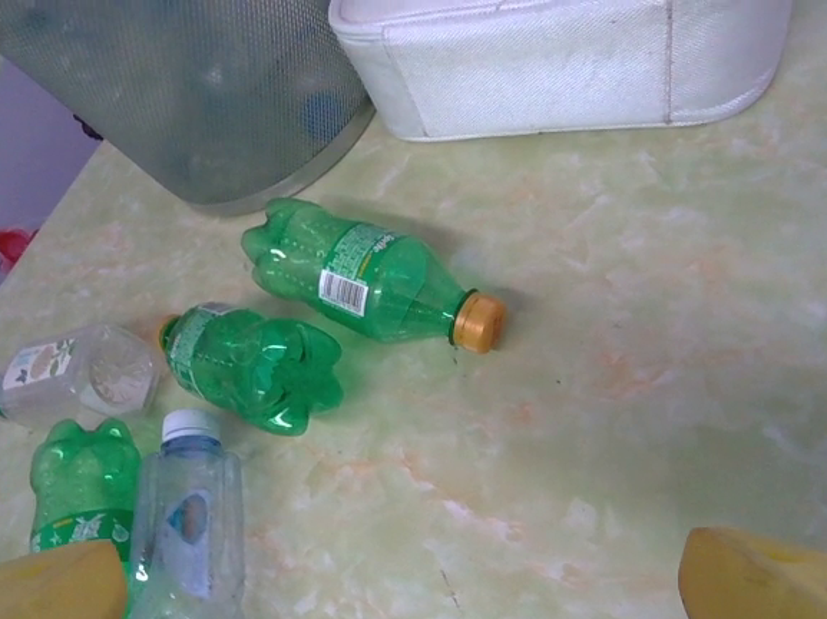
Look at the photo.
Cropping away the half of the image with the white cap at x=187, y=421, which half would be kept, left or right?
Right
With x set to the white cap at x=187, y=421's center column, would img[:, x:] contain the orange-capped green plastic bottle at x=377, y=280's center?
Yes
